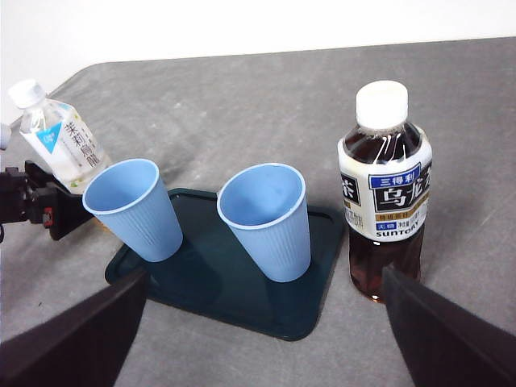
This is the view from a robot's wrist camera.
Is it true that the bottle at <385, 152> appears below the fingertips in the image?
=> No.
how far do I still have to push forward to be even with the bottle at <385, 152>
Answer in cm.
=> 12.1 cm.
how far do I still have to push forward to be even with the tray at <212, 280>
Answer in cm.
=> 24.1 cm.
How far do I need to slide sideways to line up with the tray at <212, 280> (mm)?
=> 59 mm left.
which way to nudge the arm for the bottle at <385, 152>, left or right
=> Right.
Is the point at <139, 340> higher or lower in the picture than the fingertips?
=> Lower.
